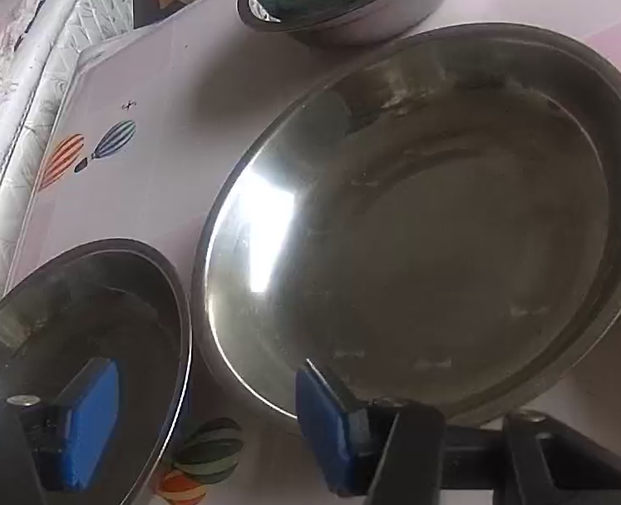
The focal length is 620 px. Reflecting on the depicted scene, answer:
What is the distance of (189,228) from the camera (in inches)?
14.02

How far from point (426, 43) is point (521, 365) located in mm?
157

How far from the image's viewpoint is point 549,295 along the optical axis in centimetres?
21.6

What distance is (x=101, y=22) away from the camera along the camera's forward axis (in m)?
1.012

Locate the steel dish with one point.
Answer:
(71, 369)

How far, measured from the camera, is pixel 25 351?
0.336 meters

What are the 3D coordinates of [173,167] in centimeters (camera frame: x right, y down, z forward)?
(-9.1, -5.7, 40.5)

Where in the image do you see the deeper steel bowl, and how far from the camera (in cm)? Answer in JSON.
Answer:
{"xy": [428, 236], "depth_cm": 26.4}

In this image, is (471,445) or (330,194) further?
(330,194)

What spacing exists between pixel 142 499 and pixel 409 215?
17.0cm

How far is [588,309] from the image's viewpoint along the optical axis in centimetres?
18.8

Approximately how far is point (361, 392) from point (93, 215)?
0.873 ft

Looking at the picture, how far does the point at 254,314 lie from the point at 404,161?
0.102 meters

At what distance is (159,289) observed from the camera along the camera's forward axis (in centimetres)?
28.6

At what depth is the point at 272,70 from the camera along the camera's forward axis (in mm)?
411

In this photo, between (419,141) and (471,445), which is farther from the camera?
(419,141)

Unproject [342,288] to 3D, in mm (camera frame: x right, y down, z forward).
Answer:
(14, 15, 270)

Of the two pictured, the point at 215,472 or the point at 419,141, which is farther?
the point at 419,141

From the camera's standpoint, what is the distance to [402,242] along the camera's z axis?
0.269 meters
